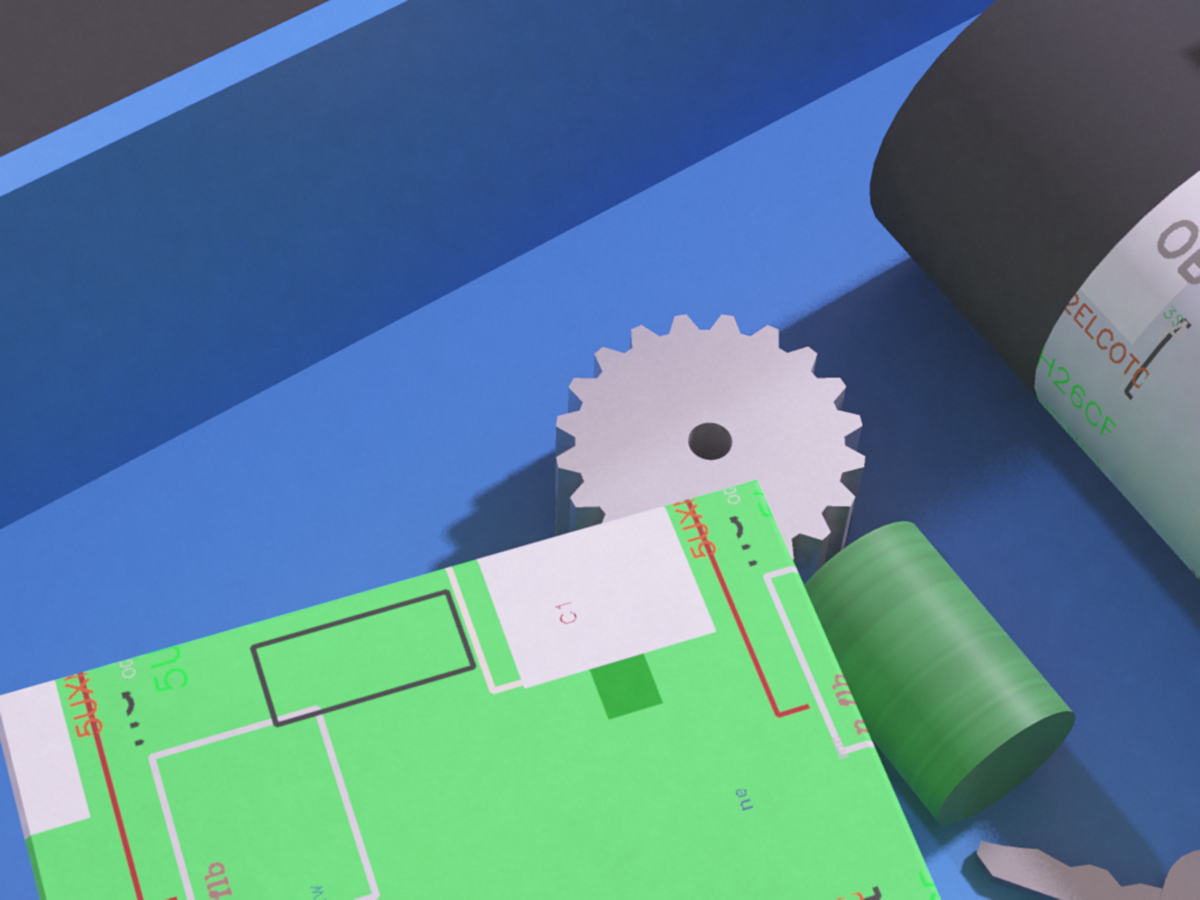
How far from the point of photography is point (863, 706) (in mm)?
356

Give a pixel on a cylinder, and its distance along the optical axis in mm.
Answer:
(935, 673), 349 mm

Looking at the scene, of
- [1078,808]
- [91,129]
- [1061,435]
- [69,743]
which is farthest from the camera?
[1061,435]

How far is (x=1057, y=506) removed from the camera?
39.1 cm

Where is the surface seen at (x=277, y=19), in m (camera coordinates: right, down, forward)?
(-0.056, -0.074, 0.442)

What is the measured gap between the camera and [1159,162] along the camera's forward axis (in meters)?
0.353

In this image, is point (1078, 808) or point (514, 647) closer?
point (514, 647)

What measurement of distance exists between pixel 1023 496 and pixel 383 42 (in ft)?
0.396

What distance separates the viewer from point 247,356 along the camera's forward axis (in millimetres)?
388

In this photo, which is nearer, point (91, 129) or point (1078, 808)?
point (91, 129)

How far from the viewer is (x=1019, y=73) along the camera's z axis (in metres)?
0.364

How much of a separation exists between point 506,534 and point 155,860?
11.0 centimetres

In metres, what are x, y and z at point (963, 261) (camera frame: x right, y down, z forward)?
(0.053, -0.027, 0.374)

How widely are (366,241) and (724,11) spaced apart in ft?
0.216

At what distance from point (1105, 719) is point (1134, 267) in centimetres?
6.7

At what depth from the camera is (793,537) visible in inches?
14.24

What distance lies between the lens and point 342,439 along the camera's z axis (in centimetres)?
39.4

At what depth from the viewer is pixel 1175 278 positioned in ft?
1.143
